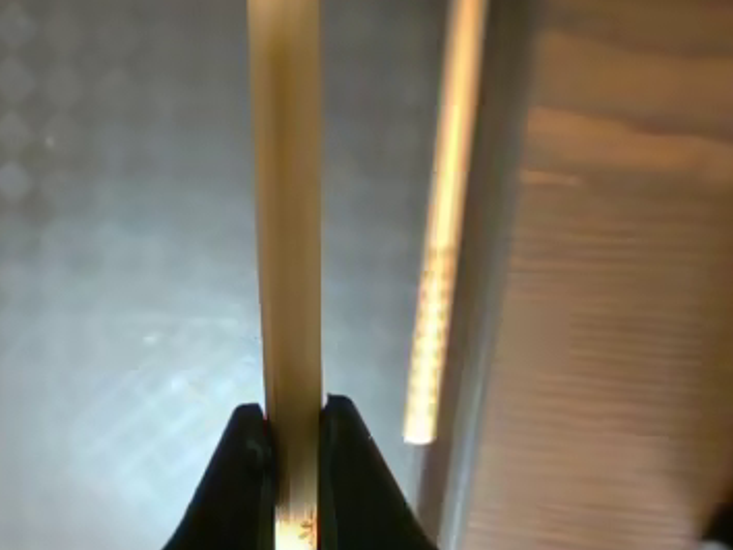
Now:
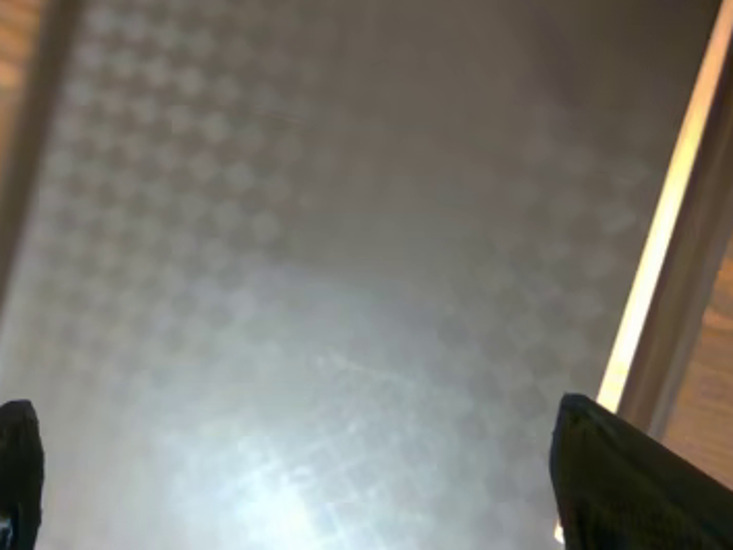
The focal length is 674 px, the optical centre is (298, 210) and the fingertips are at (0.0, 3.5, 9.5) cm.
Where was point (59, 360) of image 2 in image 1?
out of view
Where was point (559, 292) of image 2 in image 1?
[361, 183]
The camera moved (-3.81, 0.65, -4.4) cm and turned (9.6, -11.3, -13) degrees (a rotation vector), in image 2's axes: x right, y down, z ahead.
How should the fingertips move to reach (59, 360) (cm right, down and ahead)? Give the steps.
In image 1: out of view, so can't triangulate
Depth by eye ≈ 32.7 cm
Right of the camera ≈ -11.7 cm
Down from the camera ≈ 7.4 cm
From the fingertips = (right, down, depth) - fingertips = (-11.7, 7.4, 32.7) - (0.0, 3.5, 9.5) = (-11.7, 3.9, 23.2) cm
Would the fingertips close on that exact spot? no
